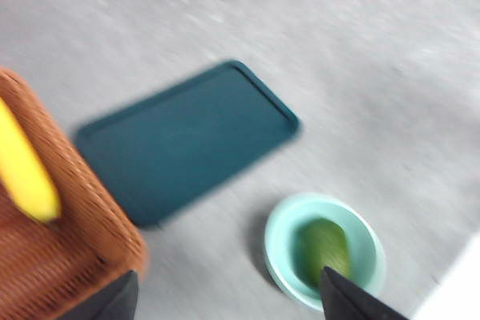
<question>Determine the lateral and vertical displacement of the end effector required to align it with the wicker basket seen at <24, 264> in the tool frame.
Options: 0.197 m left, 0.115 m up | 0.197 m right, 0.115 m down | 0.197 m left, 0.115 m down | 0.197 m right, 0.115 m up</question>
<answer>0.197 m left, 0.115 m down</answer>
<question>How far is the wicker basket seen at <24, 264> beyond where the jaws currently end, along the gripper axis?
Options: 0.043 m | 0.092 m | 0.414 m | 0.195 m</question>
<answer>0.195 m</answer>
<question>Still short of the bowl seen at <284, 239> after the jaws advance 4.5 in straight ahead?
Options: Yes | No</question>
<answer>Yes</answer>
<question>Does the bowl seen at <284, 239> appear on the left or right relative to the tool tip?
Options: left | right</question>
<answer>right</answer>
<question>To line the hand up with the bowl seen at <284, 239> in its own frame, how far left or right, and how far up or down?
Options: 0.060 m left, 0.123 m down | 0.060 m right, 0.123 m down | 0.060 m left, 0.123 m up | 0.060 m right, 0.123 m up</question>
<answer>0.060 m right, 0.123 m down</answer>
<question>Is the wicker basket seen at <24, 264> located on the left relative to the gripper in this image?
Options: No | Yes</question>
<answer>Yes</answer>
